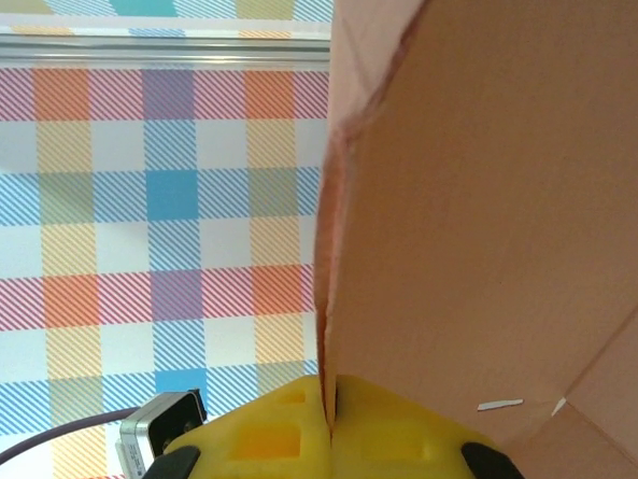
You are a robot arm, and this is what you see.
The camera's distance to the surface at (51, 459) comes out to 27.7 inches.
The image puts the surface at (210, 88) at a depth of 29.3 inches.
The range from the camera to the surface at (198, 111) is 29.2 inches.
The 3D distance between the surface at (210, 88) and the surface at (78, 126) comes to 9.1 inches.
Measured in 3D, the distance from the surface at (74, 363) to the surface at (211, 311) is 9.6 inches.
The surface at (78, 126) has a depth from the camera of 28.2 inches.
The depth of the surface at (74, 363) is 28.1 inches.
